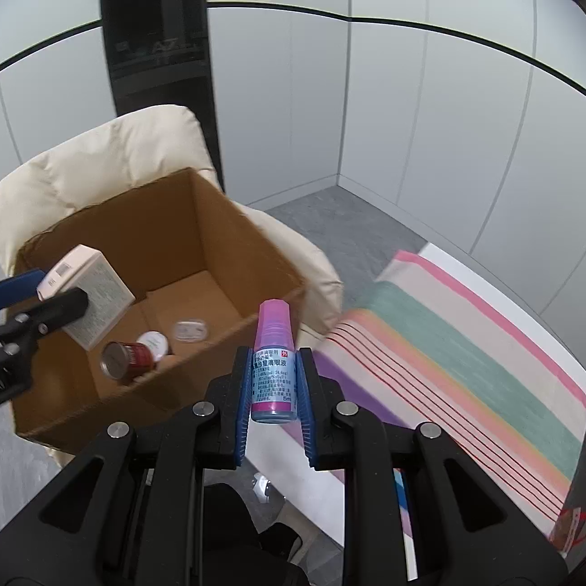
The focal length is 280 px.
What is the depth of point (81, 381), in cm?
32.9
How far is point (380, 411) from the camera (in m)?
0.308
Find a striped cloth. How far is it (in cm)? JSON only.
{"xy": [472, 360], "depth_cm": 34.2}
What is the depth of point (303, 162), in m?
1.340
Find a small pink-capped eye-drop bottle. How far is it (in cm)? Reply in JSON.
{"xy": [273, 366], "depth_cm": 10.6}
